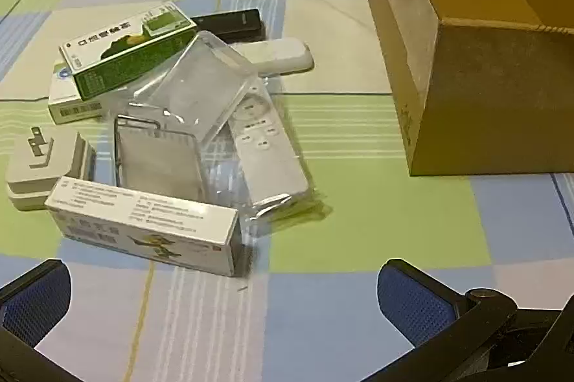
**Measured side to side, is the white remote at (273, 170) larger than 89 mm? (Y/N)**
N.

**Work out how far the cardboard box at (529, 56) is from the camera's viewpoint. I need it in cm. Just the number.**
24.5

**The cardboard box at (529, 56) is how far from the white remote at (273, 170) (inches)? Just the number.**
7.3

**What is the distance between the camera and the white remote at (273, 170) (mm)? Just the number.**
327

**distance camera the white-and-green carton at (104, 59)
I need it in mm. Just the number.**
384

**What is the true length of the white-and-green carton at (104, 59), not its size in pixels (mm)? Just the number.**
111

